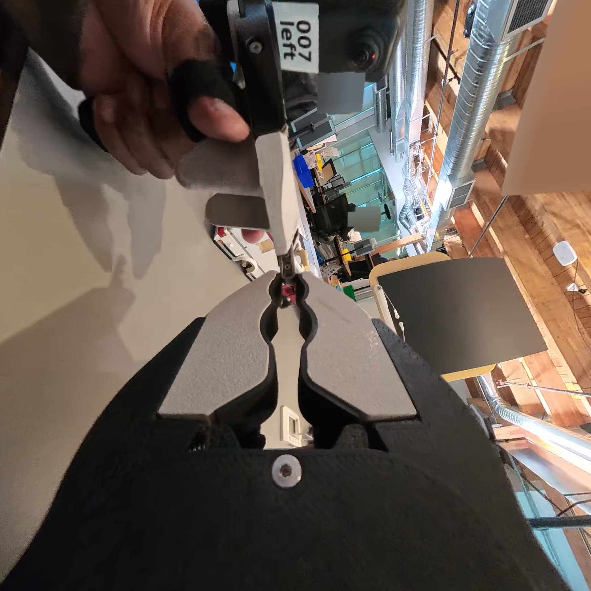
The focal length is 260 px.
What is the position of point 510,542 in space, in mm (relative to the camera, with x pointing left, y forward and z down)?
(-37, 45, 42)

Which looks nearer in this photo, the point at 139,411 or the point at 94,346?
the point at 139,411

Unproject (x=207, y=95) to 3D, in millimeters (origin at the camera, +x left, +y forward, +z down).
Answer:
(40, 116, -91)

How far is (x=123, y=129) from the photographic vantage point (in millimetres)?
149

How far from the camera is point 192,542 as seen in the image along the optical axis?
4.2 cm

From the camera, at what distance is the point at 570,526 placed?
0.565 m

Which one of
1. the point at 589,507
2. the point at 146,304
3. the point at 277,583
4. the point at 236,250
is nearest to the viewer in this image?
the point at 277,583

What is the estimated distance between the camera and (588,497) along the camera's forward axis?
3.196m

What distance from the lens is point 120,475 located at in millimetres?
52

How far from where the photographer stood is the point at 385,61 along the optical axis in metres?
0.170

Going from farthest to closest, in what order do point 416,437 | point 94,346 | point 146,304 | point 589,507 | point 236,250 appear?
point 589,507, point 236,250, point 146,304, point 94,346, point 416,437

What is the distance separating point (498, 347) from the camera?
65.9 cm

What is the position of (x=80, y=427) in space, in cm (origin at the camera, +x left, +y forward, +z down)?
(10.2, 12.2, 6.3)

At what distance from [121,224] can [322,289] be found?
0.155m

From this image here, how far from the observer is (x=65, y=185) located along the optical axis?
0.149m

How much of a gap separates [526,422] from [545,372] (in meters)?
0.915

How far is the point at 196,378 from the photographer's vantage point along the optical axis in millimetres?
72

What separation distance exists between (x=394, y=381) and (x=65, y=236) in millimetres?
178

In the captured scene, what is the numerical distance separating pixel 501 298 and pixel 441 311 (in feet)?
0.624

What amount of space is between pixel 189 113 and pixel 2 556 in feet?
0.611

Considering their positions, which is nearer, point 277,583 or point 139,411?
point 277,583

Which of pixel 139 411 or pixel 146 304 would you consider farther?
pixel 146 304

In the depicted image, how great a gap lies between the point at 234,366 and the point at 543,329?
5.263 meters
